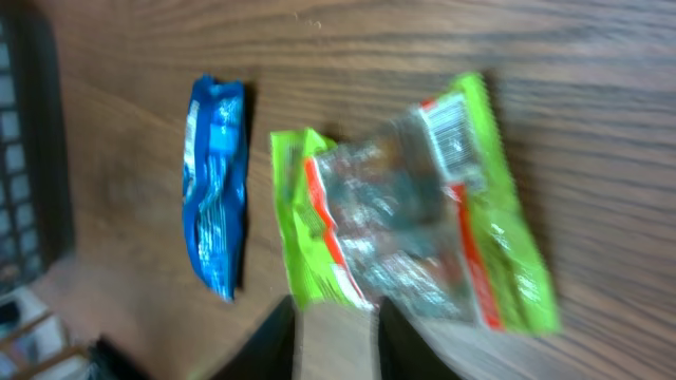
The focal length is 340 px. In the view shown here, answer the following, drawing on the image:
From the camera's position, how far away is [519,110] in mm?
176

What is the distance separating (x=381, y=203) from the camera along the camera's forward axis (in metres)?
0.177

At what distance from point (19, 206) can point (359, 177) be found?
42.9cm

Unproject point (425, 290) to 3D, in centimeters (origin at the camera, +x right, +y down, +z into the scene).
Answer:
(4.7, 5.4, 17.9)

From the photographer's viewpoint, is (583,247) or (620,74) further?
(583,247)

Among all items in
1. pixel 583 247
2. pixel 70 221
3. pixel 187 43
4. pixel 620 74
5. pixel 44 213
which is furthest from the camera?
pixel 70 221

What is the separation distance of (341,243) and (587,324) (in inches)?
5.55

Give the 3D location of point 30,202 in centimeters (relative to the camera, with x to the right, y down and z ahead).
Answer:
(-35.7, 1.6, 39.8)

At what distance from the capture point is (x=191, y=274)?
1.161 ft

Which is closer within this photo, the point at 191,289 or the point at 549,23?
the point at 549,23

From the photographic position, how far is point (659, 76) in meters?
0.147

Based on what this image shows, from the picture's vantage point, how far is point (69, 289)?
0.523 meters

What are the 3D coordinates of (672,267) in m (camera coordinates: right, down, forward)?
(0.160, 0.038, 0.161)

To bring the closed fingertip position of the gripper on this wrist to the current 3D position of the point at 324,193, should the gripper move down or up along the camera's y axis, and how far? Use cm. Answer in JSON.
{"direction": "up", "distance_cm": 3.2}

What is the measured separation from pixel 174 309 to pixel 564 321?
1.224ft

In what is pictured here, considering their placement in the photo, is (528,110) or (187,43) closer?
(528,110)

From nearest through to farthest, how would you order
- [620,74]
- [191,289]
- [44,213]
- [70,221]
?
1. [620,74]
2. [191,289]
3. [44,213]
4. [70,221]

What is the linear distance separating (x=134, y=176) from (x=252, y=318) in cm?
19.4

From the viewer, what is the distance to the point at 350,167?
18.1cm

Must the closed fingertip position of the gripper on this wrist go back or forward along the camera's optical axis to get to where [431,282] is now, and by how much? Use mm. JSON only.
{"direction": "forward", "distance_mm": 82}

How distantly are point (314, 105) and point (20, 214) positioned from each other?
0.394 meters

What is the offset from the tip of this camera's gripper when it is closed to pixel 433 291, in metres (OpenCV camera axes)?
(0.051, 0.019, 0.083)

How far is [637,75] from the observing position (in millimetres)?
151

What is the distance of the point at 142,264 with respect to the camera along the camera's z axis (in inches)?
15.67

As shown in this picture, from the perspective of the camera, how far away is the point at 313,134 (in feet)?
0.670

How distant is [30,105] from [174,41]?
214mm

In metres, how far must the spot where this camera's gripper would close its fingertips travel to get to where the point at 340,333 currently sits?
0.196
